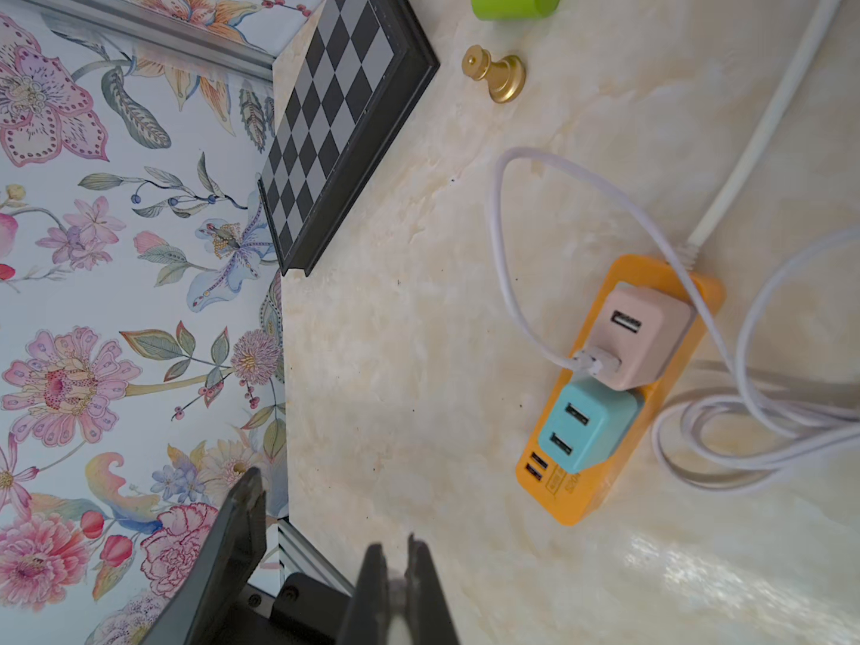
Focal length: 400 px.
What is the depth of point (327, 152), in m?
0.443
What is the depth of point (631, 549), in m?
0.254
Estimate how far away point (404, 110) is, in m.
0.381
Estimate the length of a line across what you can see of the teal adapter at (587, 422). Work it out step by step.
Real size ≈ 4.1 cm
Edge pixels: (555, 402), (620, 443)
Size in pixels = sqrt((620 - 555)^2 + (443 - 402)^2) = 77 px
